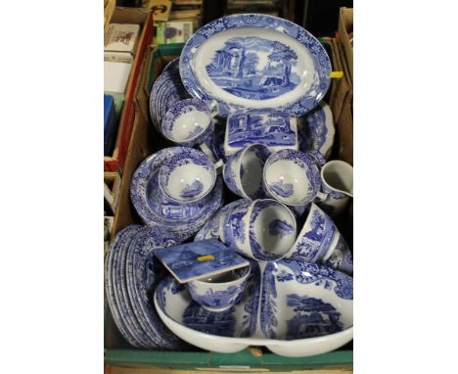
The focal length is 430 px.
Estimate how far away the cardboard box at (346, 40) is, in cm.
132.7
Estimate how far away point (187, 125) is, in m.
1.200
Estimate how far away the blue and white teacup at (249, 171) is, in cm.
109.0
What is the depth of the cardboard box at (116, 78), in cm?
125.3
